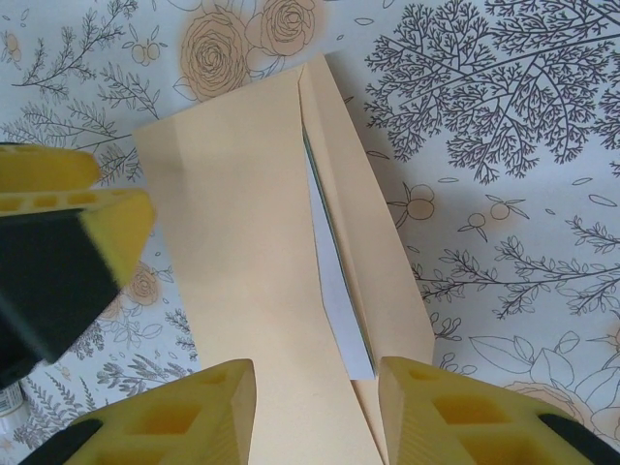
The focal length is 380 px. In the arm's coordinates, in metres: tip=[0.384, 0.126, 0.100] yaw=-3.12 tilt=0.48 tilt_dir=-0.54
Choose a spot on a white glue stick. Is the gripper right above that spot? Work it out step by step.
White glue stick: at (17, 418)
Going straight down, the gripper lands at: (392, 277)
Gap right in the picture ≈ -0.335 m
Gap up in the picture ≈ -0.171 m
Picture right, in the arm's axes = (cos(yaw), sin(yaw)) = (cos(-3.12), sin(-3.12)) = (-1.000, -0.022)
Picture up, in the arm's axes = (-sin(yaw), cos(yaw)) = (0.022, -1.000)
Move = gap right × picture right + gap up × picture up = -0.335 × (-1.000, -0.022) + (-0.171) × (0.022, -1.000) = (0.331, 0.178) m
Goal = tip + move = (0.384, 0.126) + (0.331, 0.178) = (0.715, 0.304) m
Length of the move = √(0.331² + 0.178²) = 0.376 m
Lined up (within 0.02 m)? 0.376 ≥ 0.02, so no
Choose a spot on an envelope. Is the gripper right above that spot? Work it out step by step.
Envelope: at (225, 160)
Going straight down, the gripper lands at: (392, 277)
Gap right in the picture ≈ -0.085 m
Gap up in the picture ≈ 0.054 m
Picture right, in the arm's axes = (cos(yaw), sin(yaw)) = (cos(-3.12), sin(-3.12)) = (-1.000, -0.022)
Picture up, in the arm's axes = (-sin(yaw), cos(yaw)) = (0.022, -1.000)
Move = gap right × picture right + gap up × picture up = -0.085 × (-1.000, -0.022) + 0.054 × (0.022, -1.000) = (0.086, -0.052) m
Goal = tip + move = (0.384, 0.126) + (0.086, -0.052) = (0.470, 0.074) m
Length of the move = √(0.086² + (-0.052)²) = 0.100 m
Lined up (within 0.02 m)? 0.100 ≥ 0.02, so no
